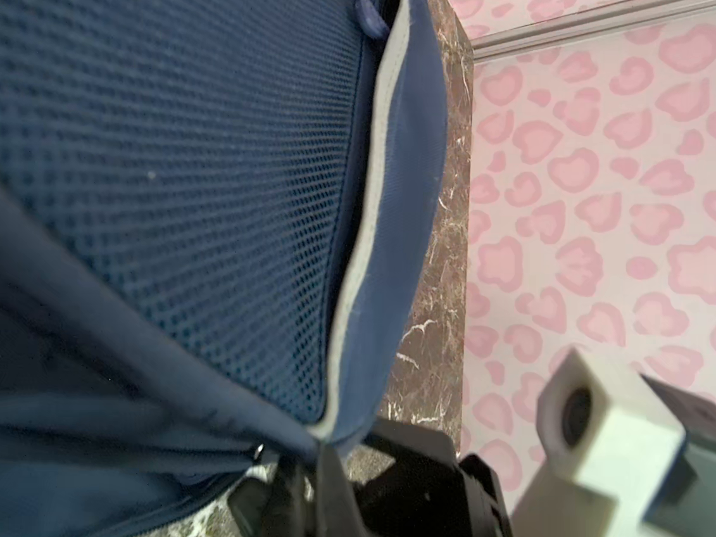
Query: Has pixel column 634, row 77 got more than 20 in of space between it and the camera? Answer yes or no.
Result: yes
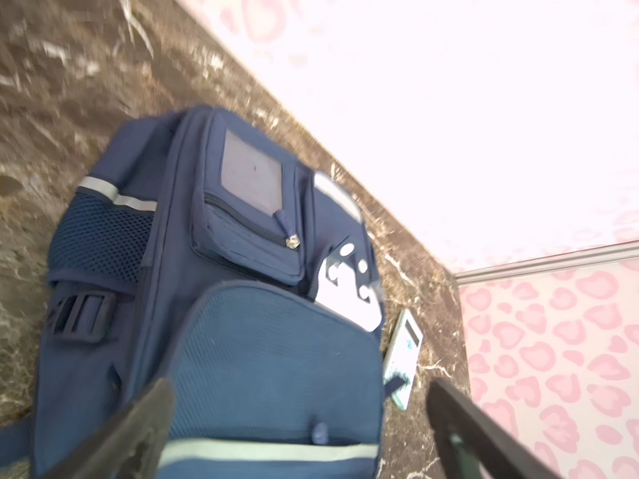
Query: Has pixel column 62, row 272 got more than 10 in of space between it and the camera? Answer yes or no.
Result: no
